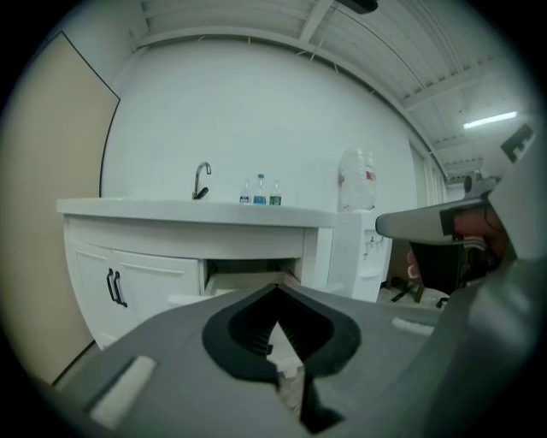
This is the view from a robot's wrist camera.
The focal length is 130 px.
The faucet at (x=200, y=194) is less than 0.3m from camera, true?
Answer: no
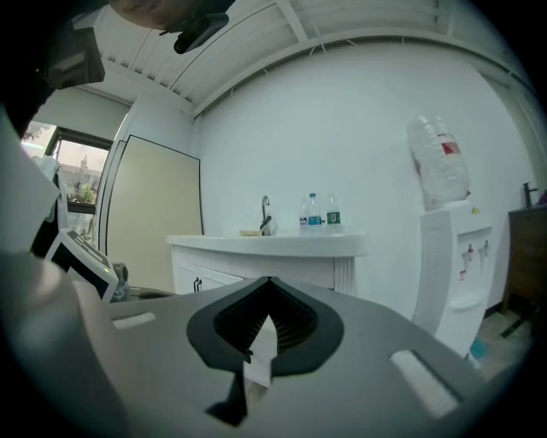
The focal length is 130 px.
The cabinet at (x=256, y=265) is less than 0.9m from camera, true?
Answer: yes
